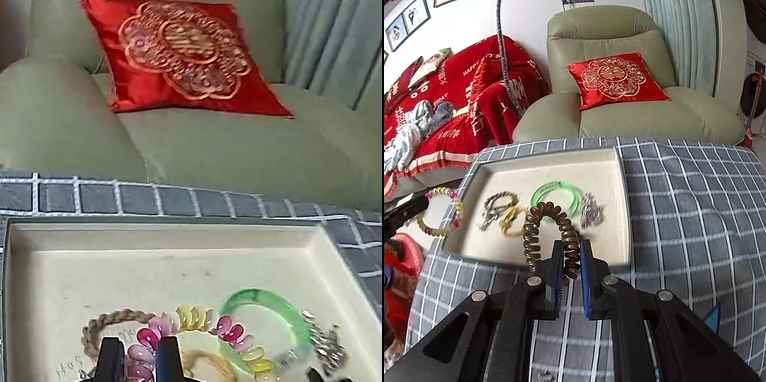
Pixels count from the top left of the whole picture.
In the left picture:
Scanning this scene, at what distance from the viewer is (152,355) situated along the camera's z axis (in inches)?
4.87

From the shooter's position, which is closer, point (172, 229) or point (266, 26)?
point (172, 229)

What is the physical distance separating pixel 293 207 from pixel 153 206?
0.560 ft

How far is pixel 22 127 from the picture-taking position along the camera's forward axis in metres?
0.56

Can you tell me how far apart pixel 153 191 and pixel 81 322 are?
0.576 feet

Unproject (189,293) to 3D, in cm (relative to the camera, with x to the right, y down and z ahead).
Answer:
(-0.1, 8.0, 31.2)

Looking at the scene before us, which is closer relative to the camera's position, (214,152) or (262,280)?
(262,280)

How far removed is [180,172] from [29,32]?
0.67 metres

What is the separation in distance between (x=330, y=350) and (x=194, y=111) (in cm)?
61.0

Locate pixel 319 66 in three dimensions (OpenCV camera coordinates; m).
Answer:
(0.426, -0.412, 1.246)

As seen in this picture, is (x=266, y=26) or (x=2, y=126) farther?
(x=266, y=26)

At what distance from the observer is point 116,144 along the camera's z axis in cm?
62.2

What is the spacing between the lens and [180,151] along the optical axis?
0.70 meters

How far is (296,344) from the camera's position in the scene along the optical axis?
0.977 ft

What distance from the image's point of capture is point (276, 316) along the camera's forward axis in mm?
318

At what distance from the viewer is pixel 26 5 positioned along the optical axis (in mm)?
1286

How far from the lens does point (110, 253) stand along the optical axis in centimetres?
32.3

